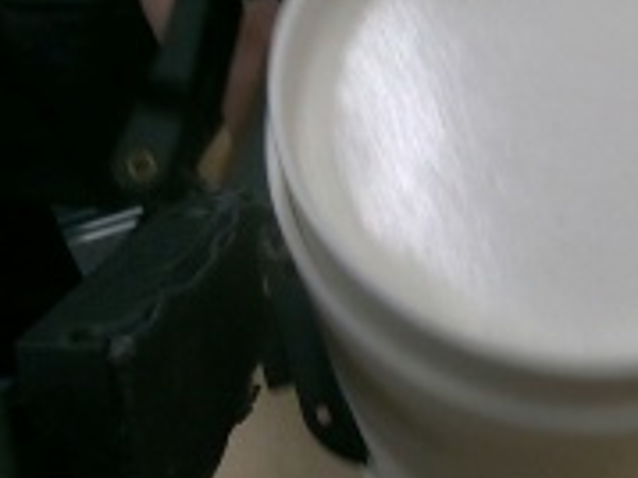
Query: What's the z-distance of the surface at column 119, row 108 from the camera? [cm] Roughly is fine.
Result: 27 centimetres
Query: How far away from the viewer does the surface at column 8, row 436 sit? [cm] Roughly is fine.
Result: 7 centimetres
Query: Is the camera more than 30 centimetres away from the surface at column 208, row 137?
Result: no
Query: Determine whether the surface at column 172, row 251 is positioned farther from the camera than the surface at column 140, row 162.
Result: no
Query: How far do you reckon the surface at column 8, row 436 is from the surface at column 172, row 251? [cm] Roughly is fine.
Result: 2 centimetres
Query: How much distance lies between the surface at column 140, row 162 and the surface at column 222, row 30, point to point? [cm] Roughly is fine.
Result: 3 centimetres
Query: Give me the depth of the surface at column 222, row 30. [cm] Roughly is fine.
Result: 17 centimetres
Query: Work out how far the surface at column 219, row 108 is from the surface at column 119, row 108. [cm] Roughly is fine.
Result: 11 centimetres
